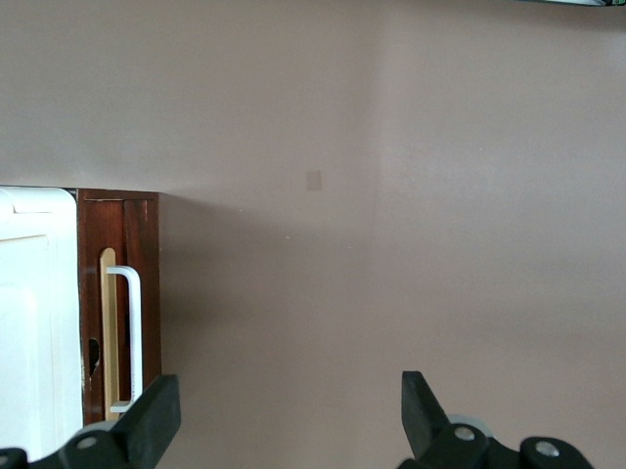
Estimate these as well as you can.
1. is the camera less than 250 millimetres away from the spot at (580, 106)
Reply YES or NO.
NO
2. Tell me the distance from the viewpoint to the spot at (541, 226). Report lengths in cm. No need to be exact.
59 centimetres
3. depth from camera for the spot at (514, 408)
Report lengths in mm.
626 millimetres
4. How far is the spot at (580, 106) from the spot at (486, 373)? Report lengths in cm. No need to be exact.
44 centimetres
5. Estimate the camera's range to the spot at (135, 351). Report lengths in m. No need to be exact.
0.42 metres
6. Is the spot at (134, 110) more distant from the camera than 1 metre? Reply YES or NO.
NO
